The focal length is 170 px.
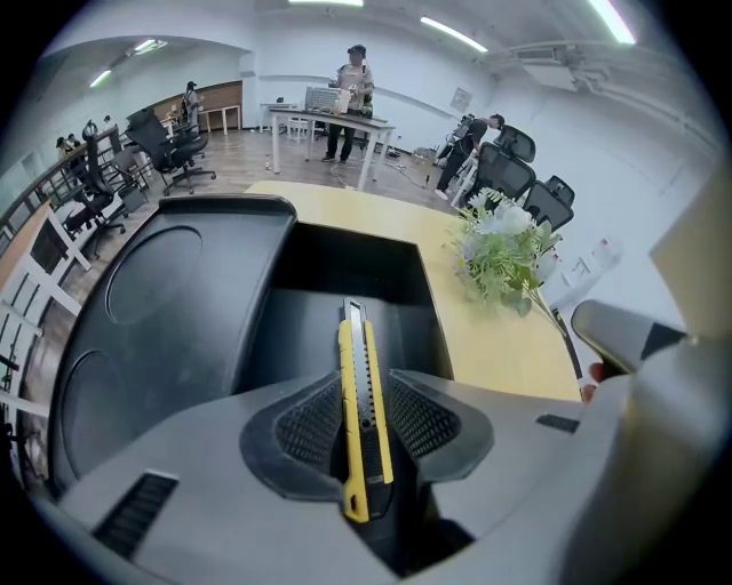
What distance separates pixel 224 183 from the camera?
1.43m

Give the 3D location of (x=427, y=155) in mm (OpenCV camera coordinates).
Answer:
(1726, -3568, 3803)

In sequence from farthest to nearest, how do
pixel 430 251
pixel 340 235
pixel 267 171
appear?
pixel 267 171 → pixel 430 251 → pixel 340 235

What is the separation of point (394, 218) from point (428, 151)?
17.148ft

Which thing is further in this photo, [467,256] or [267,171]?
[267,171]

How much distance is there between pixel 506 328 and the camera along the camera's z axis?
18.5 centimetres

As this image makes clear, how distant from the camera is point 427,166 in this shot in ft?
11.79

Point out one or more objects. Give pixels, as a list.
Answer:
- open black box [344, 270]
- yellow utility knife [359, 399]

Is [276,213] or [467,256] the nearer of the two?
[276,213]

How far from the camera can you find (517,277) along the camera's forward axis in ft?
0.68

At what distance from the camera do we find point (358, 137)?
3.12 metres

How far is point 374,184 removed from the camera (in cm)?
206.2

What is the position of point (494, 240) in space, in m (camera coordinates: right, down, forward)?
(0.159, -0.058, 0.175)

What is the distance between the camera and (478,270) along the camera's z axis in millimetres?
192

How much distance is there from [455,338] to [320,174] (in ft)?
7.78

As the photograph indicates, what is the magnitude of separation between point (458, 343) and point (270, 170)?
2.52 m

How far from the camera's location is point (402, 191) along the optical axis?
2.15m

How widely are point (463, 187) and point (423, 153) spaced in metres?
2.63
